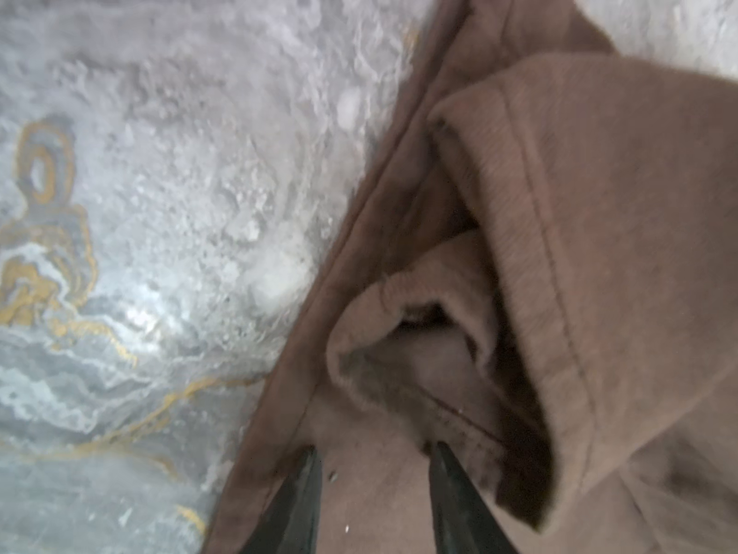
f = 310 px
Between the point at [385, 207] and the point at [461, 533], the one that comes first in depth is the point at [461, 533].
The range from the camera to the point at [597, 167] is 7.7 cm.
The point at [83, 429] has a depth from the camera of 8.4 cm.
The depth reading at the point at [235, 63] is 7.8 cm.
